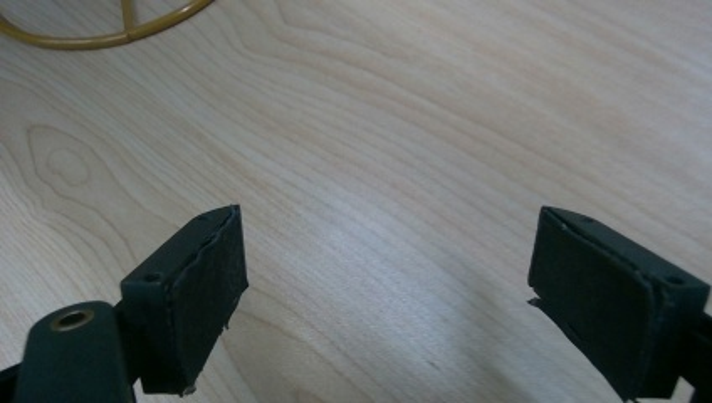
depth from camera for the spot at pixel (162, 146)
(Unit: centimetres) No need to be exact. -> 16 centimetres
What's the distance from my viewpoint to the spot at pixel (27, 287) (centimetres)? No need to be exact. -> 14 centimetres
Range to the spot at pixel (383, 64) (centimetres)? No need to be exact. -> 18 centimetres
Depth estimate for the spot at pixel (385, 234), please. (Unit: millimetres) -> 140 millimetres
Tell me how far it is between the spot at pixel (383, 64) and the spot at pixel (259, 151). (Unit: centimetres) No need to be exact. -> 7 centimetres
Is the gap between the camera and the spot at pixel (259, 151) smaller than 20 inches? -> yes
